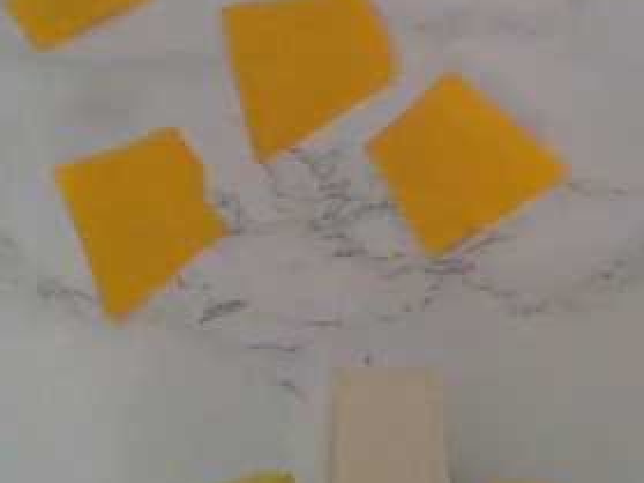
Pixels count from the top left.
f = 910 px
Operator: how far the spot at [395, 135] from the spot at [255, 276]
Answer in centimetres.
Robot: 6.5 cm
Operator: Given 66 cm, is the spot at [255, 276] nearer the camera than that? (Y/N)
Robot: Y
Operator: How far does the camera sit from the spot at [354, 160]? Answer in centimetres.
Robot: 29.6 cm
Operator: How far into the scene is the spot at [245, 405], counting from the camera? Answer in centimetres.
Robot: 27.1 cm
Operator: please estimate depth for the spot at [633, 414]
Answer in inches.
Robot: 9.8 in
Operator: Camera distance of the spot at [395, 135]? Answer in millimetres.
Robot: 296 mm
